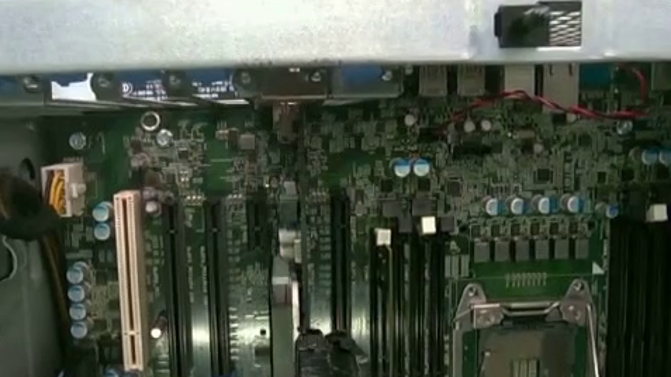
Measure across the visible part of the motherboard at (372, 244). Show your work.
True span ≈ 27.5 cm
Endpoints: (64, 236), (609, 251)
Span in pixels = sqrt((609 - 64)^2 + (251 - 236)^2) = 545 px
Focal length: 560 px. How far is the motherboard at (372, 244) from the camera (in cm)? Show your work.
Depth = focal length * true span / span in pixels = 560 * 27.5 / 545 = 28.3 cm
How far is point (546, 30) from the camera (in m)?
0.12
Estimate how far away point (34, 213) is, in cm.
22.4
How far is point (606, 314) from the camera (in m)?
0.29
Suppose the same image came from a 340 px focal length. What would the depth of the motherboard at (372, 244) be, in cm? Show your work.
Depth = focal length * true span / span in pixels = 340 * 27.5 / 545 = 17.2 cm
